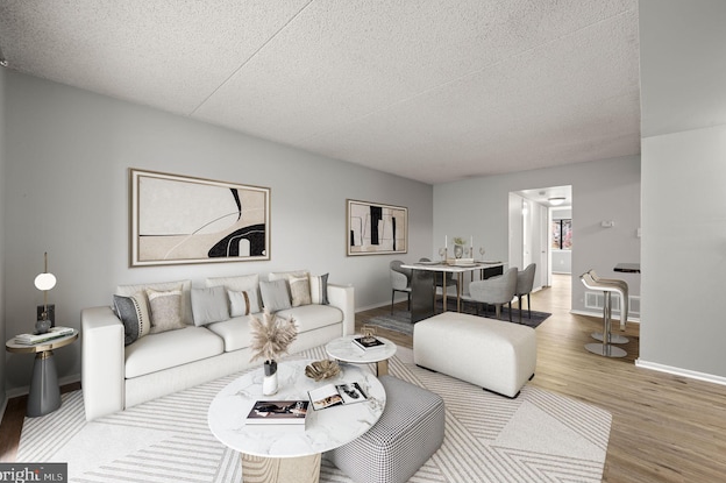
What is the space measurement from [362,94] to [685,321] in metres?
3.79

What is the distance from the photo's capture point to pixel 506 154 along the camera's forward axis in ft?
15.9

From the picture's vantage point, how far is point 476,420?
7.17 feet

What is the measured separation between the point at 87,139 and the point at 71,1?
146cm

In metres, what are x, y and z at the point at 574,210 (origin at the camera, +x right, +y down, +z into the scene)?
(3.68, -0.55, 5.41)

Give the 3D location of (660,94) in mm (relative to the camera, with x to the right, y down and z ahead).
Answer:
(2283, -1127, 2388)

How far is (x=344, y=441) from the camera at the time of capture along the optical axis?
54.6 inches

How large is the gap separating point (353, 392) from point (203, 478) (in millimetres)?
897

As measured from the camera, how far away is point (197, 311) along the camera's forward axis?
306 centimetres

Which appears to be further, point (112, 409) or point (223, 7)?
point (112, 409)

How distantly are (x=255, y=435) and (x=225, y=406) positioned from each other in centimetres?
36

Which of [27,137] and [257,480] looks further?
[27,137]

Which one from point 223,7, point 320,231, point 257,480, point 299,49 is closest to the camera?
point 257,480

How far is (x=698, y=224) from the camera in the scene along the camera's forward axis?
2.93 m

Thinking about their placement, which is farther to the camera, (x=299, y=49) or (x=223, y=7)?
(x=299, y=49)

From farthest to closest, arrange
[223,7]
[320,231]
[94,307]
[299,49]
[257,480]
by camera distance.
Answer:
[320,231] → [94,307] → [299,49] → [223,7] → [257,480]

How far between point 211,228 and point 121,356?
1699mm

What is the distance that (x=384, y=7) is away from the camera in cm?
180

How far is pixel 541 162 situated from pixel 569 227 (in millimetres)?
6732

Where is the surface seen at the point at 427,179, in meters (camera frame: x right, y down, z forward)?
(1.41, -1.35, 6.75)

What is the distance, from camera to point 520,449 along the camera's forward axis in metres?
1.88

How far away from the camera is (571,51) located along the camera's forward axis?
222 cm

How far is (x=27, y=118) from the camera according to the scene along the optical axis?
8.34 ft
